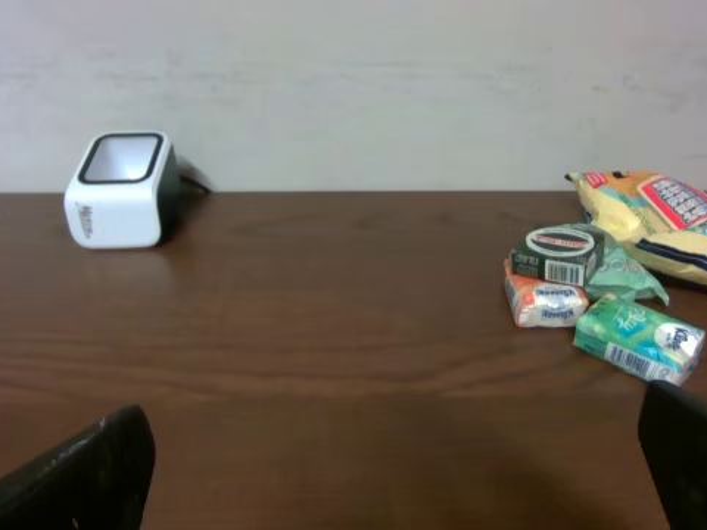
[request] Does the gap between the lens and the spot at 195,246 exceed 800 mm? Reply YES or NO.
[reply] NO
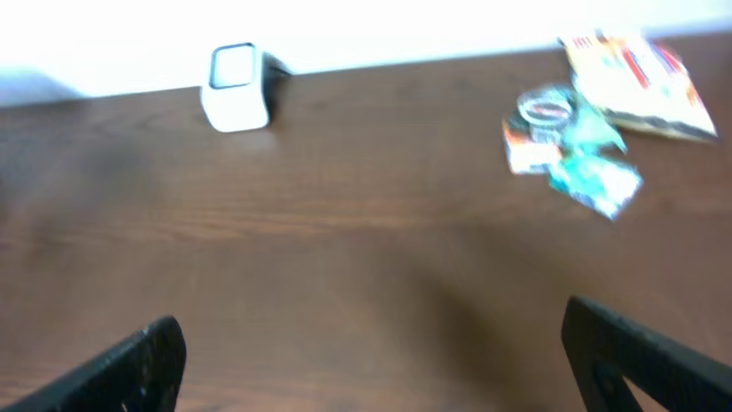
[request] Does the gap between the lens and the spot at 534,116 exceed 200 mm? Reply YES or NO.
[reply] YES
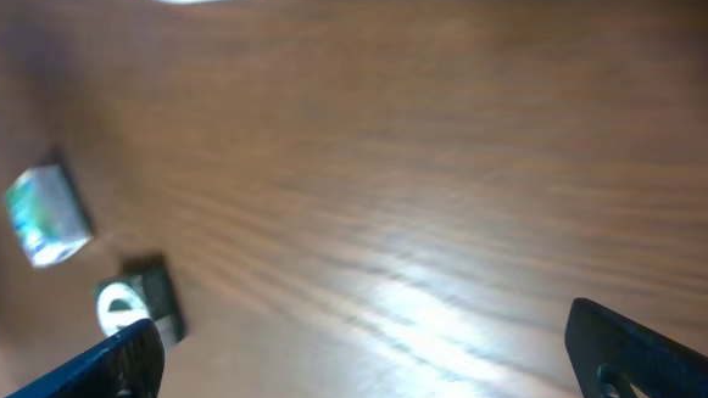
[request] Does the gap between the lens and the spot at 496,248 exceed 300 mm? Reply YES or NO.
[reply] NO
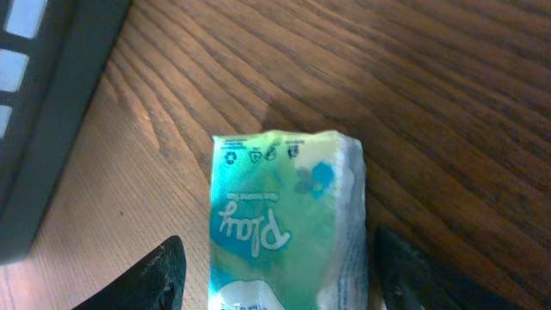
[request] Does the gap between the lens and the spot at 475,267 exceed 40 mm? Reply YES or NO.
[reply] YES
